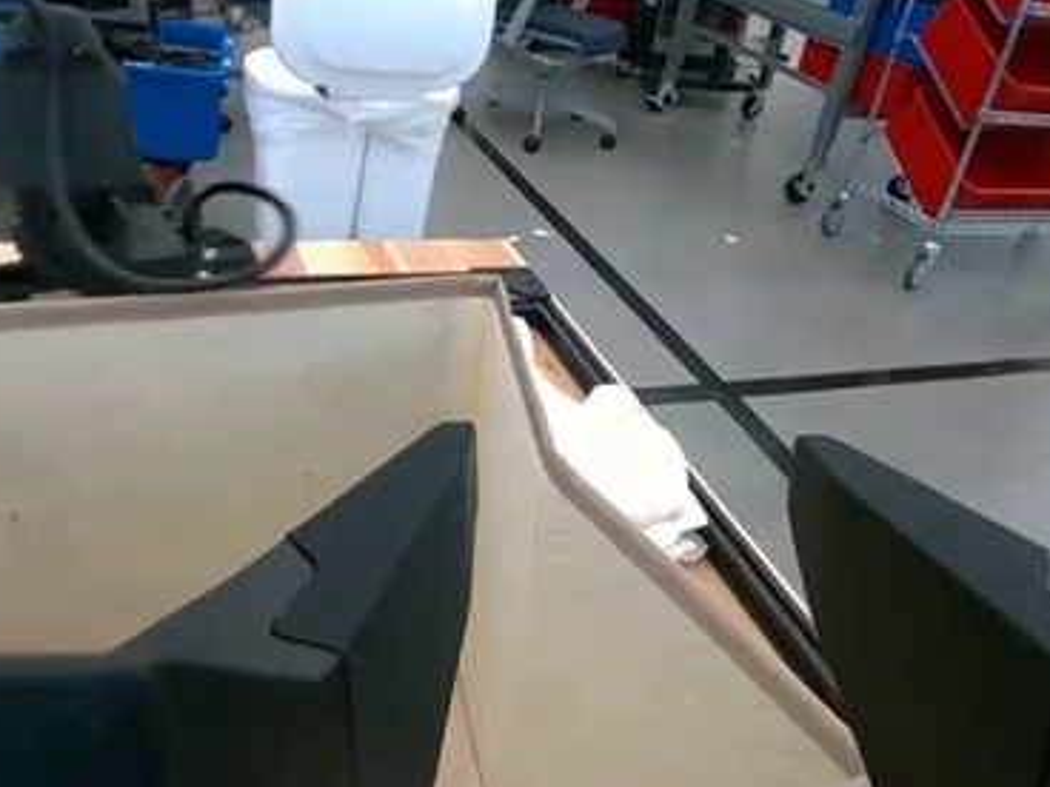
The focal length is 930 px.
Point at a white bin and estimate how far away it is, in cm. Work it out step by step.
Position in the image: (375, 49)
Opposite edges: (268, 45), (457, 102)
Span in the image = sqrt((457 - 268)^2 + (102 - 45)^2) = 197 px
True span ≈ 40.7 cm
Depth = focal length * true span / span in the image = 930 * 40.7 / 197 = 192.1 cm
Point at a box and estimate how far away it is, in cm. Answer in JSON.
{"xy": [64, 477], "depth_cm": 35.7}
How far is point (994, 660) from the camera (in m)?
0.067
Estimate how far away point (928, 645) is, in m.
0.075
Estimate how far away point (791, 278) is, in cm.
299.6
